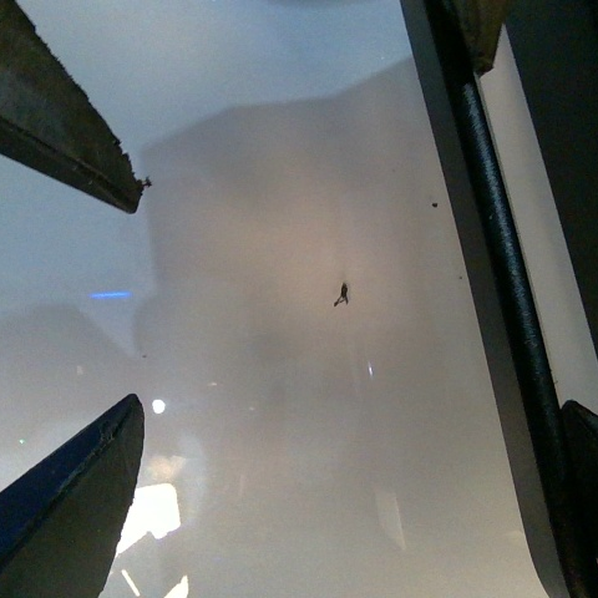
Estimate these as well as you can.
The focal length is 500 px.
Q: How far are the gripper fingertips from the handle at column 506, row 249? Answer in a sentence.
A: From the end effector fingertips to the handle at column 506, row 249 it is 4.5 cm.
